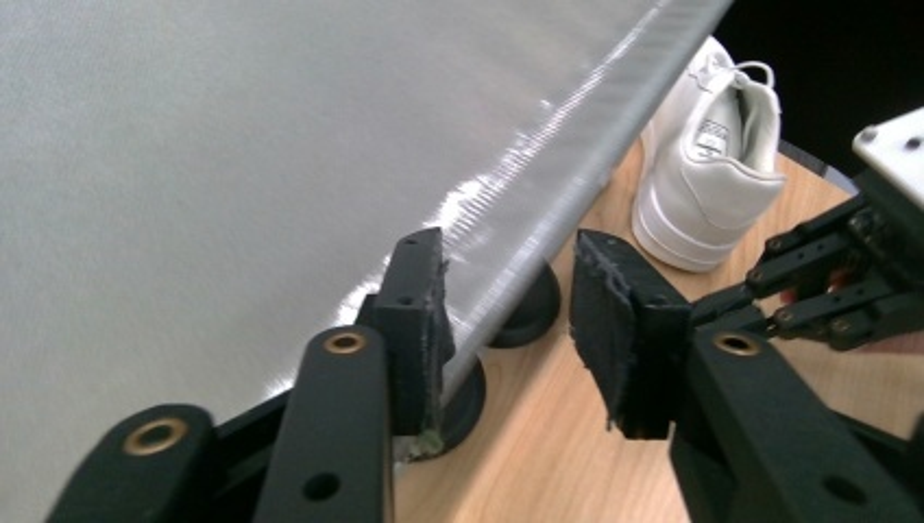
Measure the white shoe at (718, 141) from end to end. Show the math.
Actual size ≈ 15.8 cm
Edges: (693, 271), (734, 66)
Apparent size = √((734 - 693)² + (271 - 66)²) = 209 px
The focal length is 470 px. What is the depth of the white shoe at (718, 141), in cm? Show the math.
Depth = focal length × actual size / apparent size = 470 × 15.8 / 209 = 35.5 cm
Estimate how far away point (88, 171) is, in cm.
12.8
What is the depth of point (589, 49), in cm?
19.2
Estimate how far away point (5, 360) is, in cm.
10.3
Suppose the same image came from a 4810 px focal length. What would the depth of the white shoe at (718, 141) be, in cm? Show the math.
Depth = focal length × actual size / apparent size = 4810 × 15.8 / 209 = 363.6 cm
